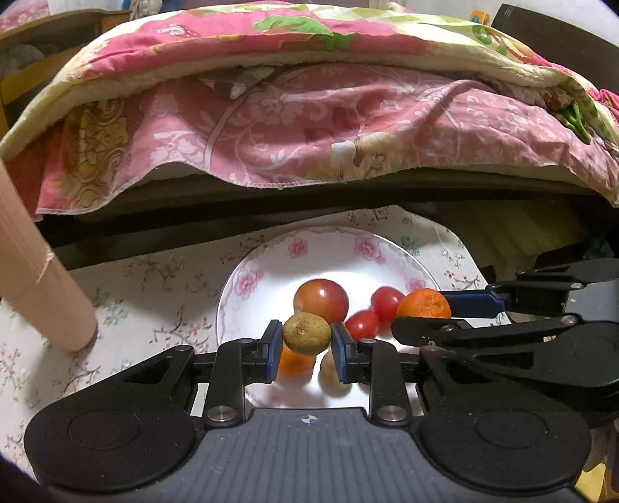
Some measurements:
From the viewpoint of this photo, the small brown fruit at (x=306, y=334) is 5.4 in away.
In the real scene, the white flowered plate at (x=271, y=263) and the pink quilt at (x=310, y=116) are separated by 5.0 in, point to point.
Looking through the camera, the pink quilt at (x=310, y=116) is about 8.1 in away.
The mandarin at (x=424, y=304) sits 6.5 in from the camera.
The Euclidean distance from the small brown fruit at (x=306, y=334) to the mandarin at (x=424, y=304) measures 3.0 in.
